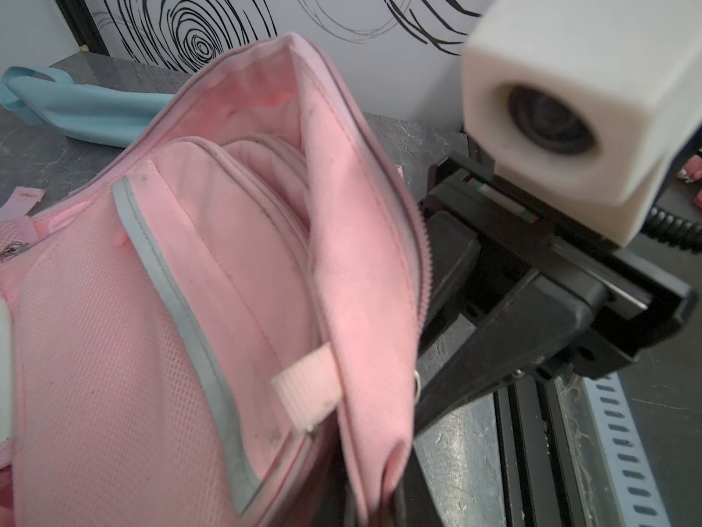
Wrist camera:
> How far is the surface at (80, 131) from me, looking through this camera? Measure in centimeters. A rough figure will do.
about 39 centimeters
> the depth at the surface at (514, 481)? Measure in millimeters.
about 219 millimeters
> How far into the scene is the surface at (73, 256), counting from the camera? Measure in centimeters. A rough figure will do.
about 18 centimeters
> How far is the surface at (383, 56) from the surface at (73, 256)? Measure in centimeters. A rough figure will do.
about 52 centimeters
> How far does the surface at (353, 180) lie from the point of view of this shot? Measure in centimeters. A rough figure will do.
about 9 centimeters
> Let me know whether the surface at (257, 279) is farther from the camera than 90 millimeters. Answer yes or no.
yes
